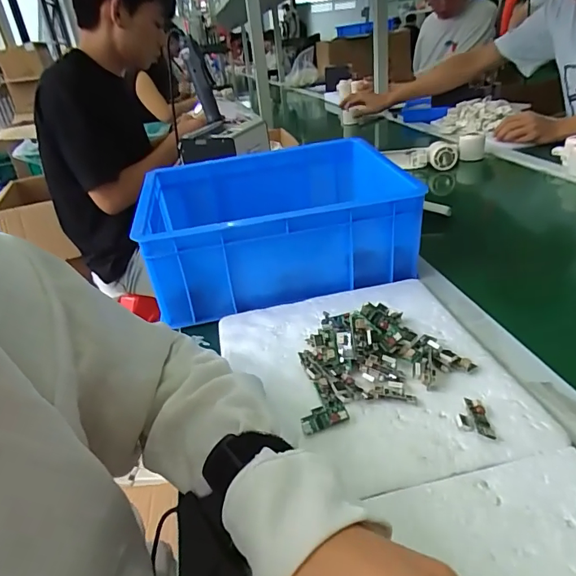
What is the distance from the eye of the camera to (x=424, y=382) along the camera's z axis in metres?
0.387

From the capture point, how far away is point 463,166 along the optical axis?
1022 millimetres

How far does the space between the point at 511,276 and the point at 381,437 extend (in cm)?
141.1

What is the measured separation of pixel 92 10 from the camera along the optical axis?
0.969 metres

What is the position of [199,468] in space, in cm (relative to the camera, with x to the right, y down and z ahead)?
(-5.7, 11.6, 28.9)

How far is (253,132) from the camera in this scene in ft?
2.848

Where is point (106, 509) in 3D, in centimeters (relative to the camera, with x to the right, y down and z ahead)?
(-10.1, 12.3, 25.0)

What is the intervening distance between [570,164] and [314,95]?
1.745 metres

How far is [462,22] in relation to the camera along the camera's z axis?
1.688m

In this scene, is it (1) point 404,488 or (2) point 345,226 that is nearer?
(1) point 404,488

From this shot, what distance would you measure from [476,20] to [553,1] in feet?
2.001

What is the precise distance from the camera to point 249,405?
0.297 m

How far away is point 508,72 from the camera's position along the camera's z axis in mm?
1462

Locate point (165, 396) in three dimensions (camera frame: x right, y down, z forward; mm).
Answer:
(-87, 78, 321)

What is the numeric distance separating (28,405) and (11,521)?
53mm

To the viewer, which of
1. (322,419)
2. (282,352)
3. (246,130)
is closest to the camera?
(322,419)

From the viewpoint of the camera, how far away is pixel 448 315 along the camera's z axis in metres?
0.486

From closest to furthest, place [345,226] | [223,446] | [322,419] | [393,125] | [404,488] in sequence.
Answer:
[223,446]
[404,488]
[322,419]
[345,226]
[393,125]

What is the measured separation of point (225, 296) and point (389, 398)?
0.236 meters

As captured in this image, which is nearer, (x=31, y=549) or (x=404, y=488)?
(x=31, y=549)

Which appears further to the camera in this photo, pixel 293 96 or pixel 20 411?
pixel 293 96

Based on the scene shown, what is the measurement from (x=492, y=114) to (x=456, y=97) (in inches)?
7.65

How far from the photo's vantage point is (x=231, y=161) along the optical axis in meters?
0.695
